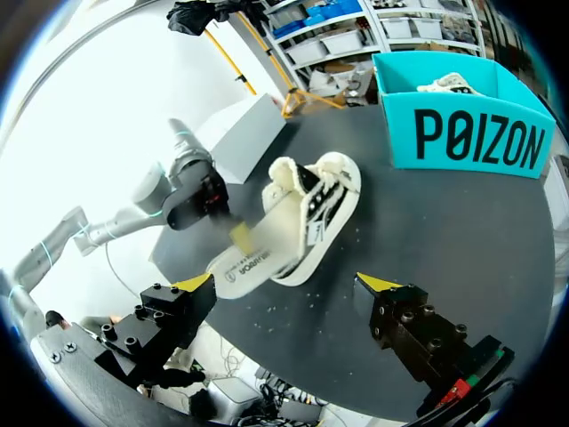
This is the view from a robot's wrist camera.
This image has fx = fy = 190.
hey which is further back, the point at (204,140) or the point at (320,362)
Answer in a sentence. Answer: I'd go with the point at (204,140).
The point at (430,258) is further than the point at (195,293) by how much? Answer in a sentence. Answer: The gap is 0.125 meters.
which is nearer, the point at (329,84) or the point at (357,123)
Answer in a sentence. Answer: The point at (357,123) is closer.
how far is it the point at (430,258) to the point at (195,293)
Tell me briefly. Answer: Looks like 0.281 meters.
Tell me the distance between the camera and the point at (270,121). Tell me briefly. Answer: Estimated at 0.568 meters.
